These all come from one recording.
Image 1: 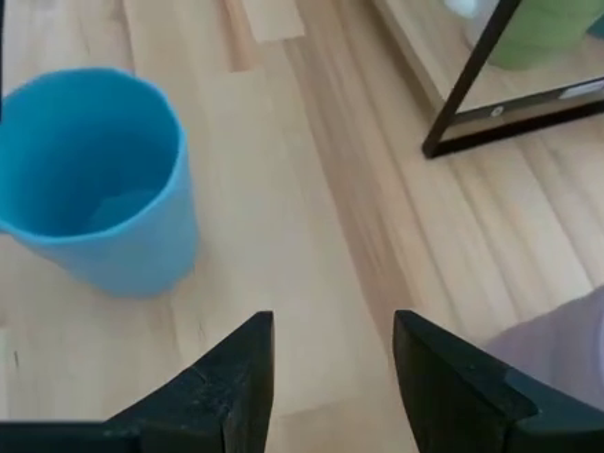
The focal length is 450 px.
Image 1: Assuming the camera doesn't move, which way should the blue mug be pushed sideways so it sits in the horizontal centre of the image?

Right.

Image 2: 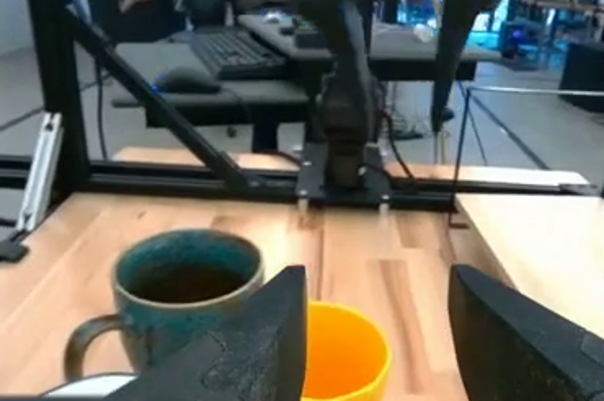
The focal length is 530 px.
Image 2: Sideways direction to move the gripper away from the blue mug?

Right.

